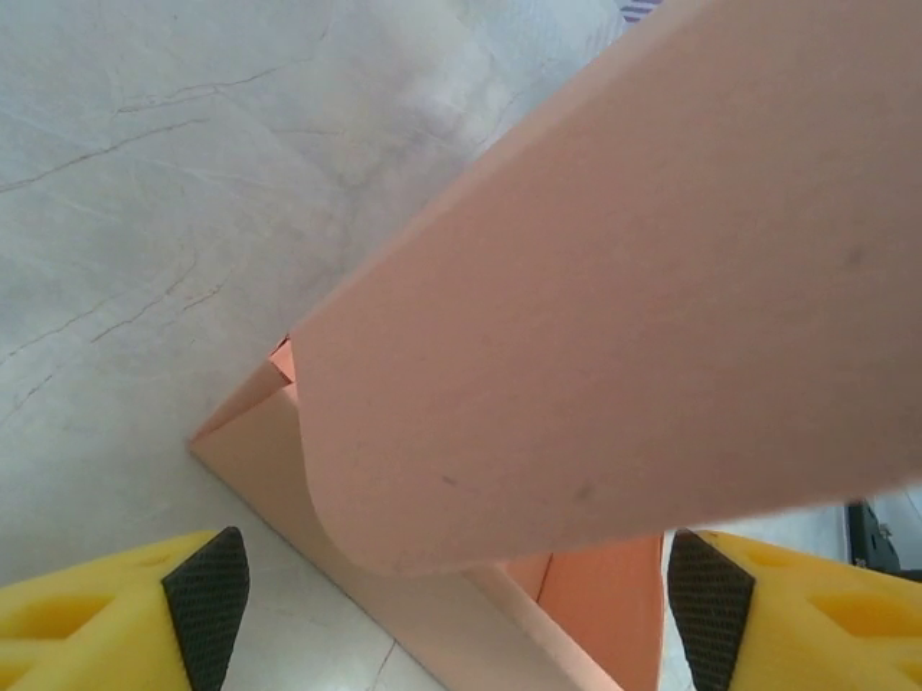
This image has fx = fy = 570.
In the gripper's own frame, where vertically is the box at (500,626) compared with the gripper's line of pointing in cm?
1.9 down
Measure the sideways offset of the box at (500,626) from the jaws. (Unit: cm)
0.8 to the right
